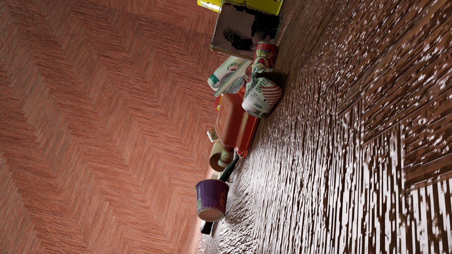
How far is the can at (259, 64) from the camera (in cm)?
83.4
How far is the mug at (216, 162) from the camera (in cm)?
115.9
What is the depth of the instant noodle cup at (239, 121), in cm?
89.6
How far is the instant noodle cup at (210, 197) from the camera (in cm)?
100.1
